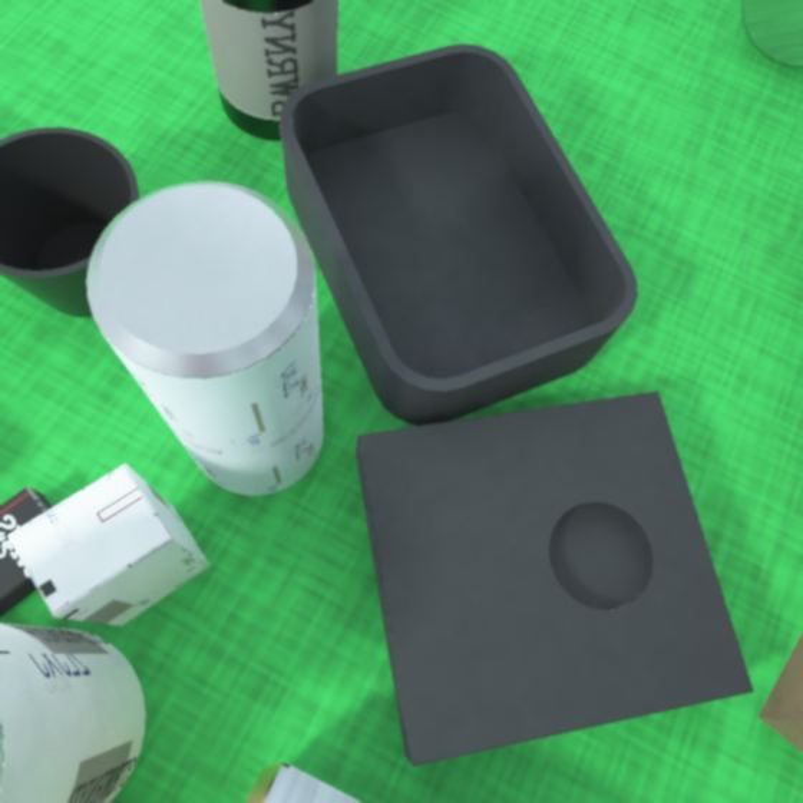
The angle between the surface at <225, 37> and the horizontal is 90°.
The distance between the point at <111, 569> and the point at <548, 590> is 0.146 m.
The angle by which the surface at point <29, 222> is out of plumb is 11°.
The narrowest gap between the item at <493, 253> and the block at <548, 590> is 0.007 m.
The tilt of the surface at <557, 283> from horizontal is 0°.
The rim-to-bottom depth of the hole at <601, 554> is 0.007 m.
